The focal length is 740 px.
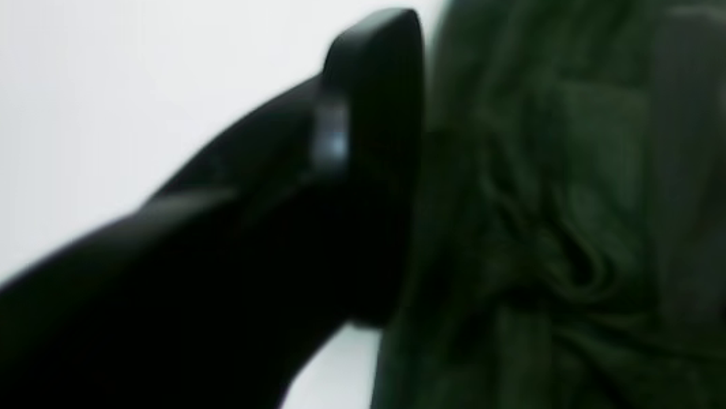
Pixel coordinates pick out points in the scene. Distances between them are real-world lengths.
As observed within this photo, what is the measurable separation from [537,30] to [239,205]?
104 millimetres

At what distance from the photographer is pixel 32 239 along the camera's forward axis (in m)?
0.188

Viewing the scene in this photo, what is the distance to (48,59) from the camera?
0.186 metres

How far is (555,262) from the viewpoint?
0.160 metres

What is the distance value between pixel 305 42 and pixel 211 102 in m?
0.025

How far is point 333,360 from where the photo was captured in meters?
0.186

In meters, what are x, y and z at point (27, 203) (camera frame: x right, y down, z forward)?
(-0.070, -0.002, 0.188)

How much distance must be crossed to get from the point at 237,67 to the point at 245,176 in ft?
0.337

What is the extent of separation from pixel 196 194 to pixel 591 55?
0.112m

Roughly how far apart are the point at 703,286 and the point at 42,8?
0.522 ft

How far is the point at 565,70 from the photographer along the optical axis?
0.165 meters

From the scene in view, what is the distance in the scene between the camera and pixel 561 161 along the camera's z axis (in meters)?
0.158

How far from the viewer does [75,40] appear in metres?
0.185

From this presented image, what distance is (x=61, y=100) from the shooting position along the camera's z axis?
18.6 cm

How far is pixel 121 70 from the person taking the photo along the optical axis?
7.28 inches

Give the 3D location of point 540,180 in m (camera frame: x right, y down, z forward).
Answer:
(0.039, -0.005, 0.161)

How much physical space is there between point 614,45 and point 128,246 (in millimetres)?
125

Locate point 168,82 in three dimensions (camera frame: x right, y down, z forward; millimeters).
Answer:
(-43, -29, 184)
